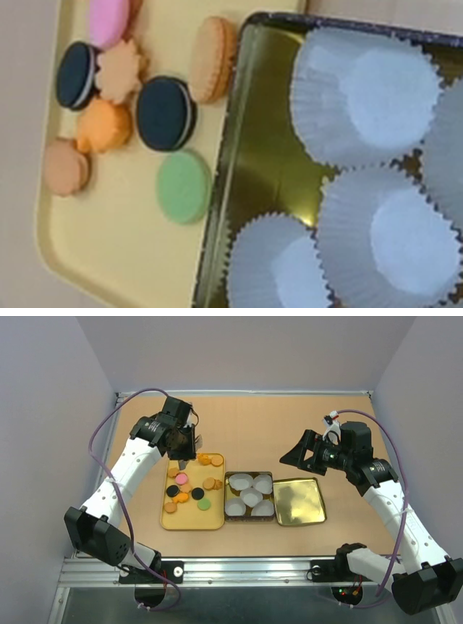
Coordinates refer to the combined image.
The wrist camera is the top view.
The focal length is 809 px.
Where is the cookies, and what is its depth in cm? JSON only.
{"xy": [125, 70], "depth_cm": 50.6}
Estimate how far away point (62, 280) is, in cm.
58.3
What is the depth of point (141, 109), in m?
0.500
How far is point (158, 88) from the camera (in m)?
0.488
